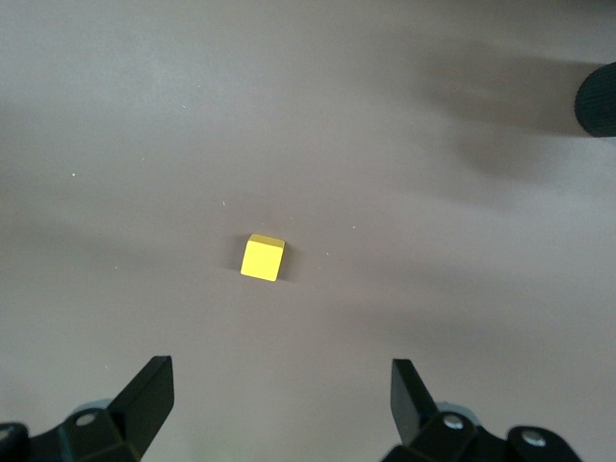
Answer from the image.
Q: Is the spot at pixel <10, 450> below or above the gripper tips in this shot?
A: below
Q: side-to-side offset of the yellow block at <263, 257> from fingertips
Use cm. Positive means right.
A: -5
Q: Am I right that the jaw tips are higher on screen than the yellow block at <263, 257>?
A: no
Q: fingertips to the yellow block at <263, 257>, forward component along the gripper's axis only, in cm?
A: 34
